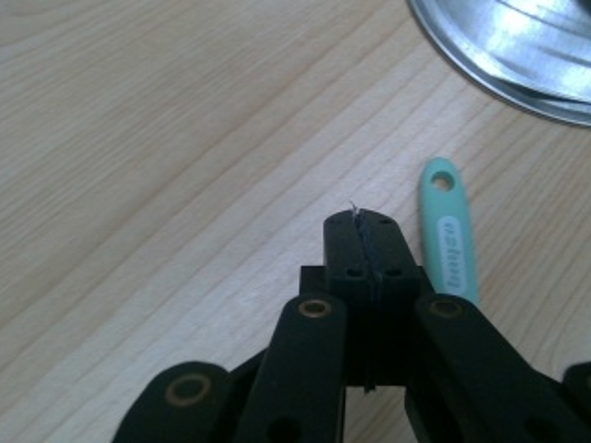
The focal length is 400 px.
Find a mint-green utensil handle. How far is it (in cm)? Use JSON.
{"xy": [449, 242], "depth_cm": 12.6}
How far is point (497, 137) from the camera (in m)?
0.140
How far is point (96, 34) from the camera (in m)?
0.157
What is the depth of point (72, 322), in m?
0.129
